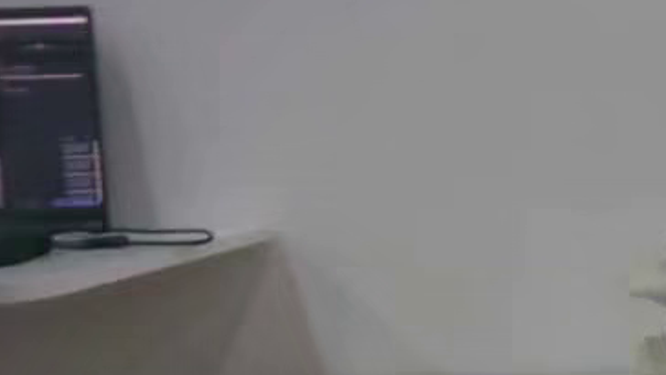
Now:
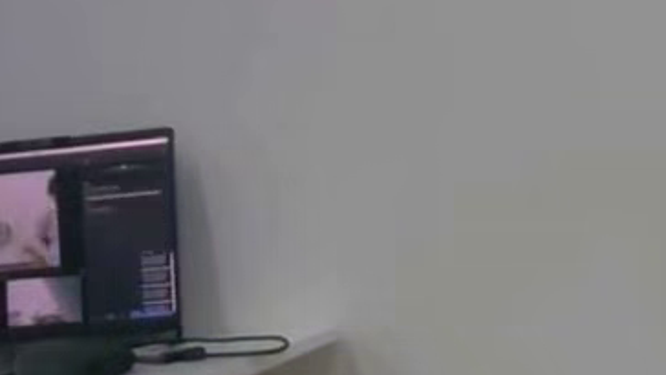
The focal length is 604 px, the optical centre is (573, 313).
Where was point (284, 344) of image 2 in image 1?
[208, 237]
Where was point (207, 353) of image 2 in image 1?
[129, 242]
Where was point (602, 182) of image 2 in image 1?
[543, 95]
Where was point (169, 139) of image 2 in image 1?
[88, 20]
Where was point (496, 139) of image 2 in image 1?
[437, 44]
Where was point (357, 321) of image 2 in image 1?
[292, 223]
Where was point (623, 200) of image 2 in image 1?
[562, 115]
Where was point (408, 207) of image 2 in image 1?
[346, 109]
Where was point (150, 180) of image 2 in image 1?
[69, 61]
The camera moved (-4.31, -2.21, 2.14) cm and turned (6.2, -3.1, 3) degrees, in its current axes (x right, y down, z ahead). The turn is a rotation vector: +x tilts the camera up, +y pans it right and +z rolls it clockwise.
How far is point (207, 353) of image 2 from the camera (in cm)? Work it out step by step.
Same point in image 1: (129, 242)
Lens distortion: small
With the camera's turn undone = (129, 242) rotated by (-6.2, 3.1, -3) degrees = (178, 331)
Shift in x = 178 - 207 = -29 px
Pixels from centre = 178 - 573 = -395 px
Depth = (focal length * move right - pixels from centre * move ahead) / shift = (604 * (-4.31) - (-395) * 2.14) / (-29) = (-2603.24 - (-845.3)) / (-29) = -1757.94 / (-29) = 60.6 cm
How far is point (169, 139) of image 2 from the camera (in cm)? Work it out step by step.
Same point in image 1: (88, 20)
Lens distortion: too large to triangulate
Depth ≈ 73.7 cm
